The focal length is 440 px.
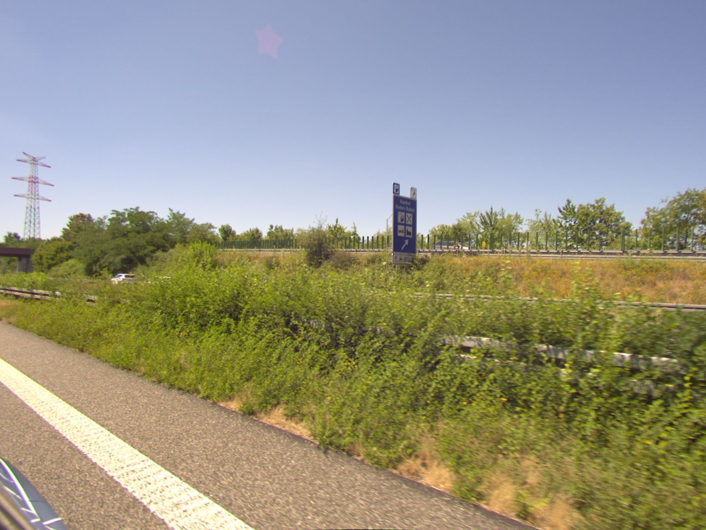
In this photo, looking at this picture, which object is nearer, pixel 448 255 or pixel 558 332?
pixel 558 332

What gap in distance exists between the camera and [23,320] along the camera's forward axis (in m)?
12.2

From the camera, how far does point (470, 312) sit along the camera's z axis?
15.6 feet

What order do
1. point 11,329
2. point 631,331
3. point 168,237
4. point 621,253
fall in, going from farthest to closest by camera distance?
point 168,237 → point 621,253 → point 11,329 → point 631,331

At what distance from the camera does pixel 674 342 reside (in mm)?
3256

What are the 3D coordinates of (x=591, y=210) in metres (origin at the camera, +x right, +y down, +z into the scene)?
(19.30, -4.26, 35.05)

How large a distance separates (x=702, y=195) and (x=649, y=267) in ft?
33.7

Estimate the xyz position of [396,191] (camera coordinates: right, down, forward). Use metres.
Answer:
(3.27, -5.40, 33.08)

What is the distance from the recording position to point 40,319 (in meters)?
12.0

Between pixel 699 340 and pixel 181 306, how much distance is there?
25.8 feet

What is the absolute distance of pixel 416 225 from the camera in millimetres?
34621

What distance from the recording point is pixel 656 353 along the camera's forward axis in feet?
10.8

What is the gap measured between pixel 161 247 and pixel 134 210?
344 inches

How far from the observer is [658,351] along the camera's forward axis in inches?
128

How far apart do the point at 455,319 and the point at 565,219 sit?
34618 millimetres

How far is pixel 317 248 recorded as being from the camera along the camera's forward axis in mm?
42724

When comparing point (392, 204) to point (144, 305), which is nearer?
point (144, 305)

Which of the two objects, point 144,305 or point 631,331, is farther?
point 144,305

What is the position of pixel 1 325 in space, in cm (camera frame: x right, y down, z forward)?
(-952, 159, 1224)

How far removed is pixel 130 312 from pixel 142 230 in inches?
2750

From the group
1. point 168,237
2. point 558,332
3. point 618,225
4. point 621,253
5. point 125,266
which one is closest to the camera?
point 558,332

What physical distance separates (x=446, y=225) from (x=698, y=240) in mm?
22036

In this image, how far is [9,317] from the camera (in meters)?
13.8
